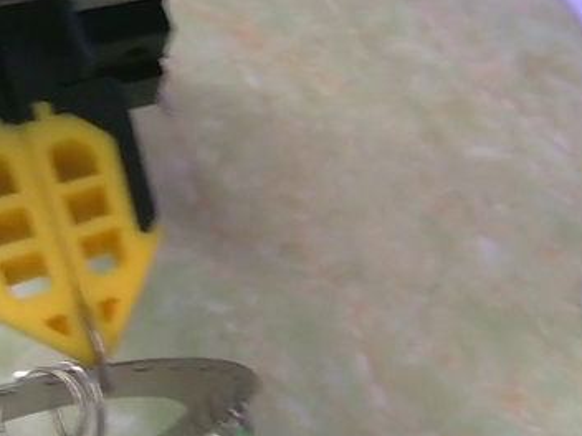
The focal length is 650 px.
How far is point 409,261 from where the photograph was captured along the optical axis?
440 mm

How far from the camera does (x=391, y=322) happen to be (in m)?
0.406

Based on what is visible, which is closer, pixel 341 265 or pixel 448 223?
pixel 341 265

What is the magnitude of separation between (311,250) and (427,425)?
0.128 meters

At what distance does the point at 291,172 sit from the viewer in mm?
450

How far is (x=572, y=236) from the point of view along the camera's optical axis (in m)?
0.511

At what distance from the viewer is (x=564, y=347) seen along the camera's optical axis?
44.2cm

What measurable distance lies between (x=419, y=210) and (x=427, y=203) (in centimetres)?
1.2

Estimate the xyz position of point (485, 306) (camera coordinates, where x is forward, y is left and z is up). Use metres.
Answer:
(0.440, -0.133, -0.061)

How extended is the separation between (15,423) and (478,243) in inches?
12.85

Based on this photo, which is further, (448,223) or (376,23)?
(376,23)

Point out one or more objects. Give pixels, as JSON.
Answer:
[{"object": "keyring", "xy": [157, 382]}]

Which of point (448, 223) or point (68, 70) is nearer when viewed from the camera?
point (68, 70)

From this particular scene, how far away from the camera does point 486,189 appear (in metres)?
0.510

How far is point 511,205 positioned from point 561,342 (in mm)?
117

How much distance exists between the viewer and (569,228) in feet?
1.690

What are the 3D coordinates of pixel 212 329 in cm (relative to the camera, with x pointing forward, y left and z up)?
(36.3, 4.4, -6.3)

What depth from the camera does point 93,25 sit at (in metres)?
0.182
